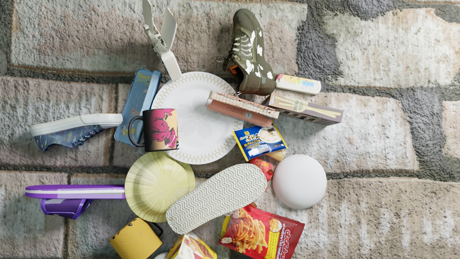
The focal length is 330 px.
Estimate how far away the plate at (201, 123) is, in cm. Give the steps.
Edge pixels: (197, 71), (197, 164)
Actual size parallel to the image plane ≈ 24.4 cm
Apparent size = 164 - 71 = 93 px
Distance from the camera = focal length × actual size / apparent size = 330 × 24.4 / 93 = 86.6 cm
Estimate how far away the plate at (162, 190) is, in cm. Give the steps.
Edge pixels: (186, 163), (139, 217)
Actual size parallel to the image plane ≈ 18.0 cm
Apparent size = √((186 - 139)² + (217 - 163)²) = 72 px
Distance from the camera = focal length × actual size / apparent size = 330 × 18.0 / 72 = 82.5 cm
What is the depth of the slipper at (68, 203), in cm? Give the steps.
Edge pixels: (25, 195), (125, 195)
Actual size parallel to the image plane ≈ 25.0 cm
Apparent size = 125 - 25 = 100 px
Distance from the camera = focal length × actual size / apparent size = 330 × 25.0 / 100 = 82.5 cm
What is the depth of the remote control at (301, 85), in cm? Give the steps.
Edge pixels: (275, 80), (321, 88)
Actual size parallel to the image plane ≈ 12.9 cm
Apparent size = √((321 - 275)² + (88 - 80)²) = 47 px
Distance from the camera = focal length × actual size / apparent size = 330 × 12.9 / 47 = 90.6 cm
